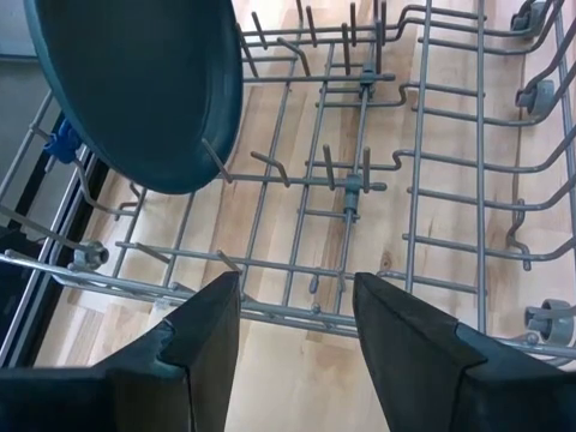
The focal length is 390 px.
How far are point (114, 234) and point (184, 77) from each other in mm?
161

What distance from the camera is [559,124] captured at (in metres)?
0.304

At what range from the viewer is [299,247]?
12.22 inches

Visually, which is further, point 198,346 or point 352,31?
point 352,31

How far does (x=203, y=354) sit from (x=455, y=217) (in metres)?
0.270

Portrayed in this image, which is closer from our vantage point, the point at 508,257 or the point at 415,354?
the point at 415,354

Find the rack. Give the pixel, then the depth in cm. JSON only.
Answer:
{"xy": [379, 187], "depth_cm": 30.2}

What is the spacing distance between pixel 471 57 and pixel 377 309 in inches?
12.67

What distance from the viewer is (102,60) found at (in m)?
0.222

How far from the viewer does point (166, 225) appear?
0.341 meters

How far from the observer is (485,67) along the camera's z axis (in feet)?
1.088

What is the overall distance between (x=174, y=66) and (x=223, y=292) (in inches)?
9.03

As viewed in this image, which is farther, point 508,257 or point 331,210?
point 331,210

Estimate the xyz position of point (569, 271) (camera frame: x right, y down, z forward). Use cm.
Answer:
(18.7, 3.7, 26.9)

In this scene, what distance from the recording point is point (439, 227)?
295 millimetres

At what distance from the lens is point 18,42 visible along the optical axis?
5.727 ft

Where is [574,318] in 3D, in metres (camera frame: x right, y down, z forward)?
(0.163, 0.059, 0.231)

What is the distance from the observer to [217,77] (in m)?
0.301
